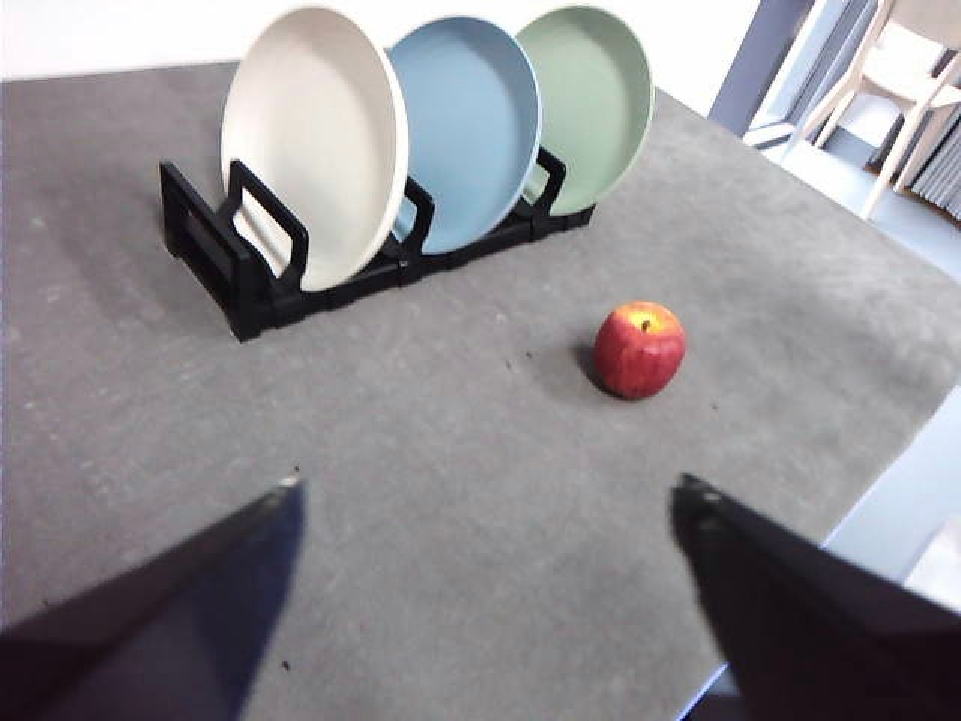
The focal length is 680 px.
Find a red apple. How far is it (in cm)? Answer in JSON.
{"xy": [638, 344], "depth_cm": 52.3}
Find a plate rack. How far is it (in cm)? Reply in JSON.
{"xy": [259, 301], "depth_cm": 50.7}
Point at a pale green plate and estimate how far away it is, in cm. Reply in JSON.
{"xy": [589, 60], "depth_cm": 67.5}
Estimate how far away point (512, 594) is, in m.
0.416
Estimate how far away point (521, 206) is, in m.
0.684
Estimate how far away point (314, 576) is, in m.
0.393
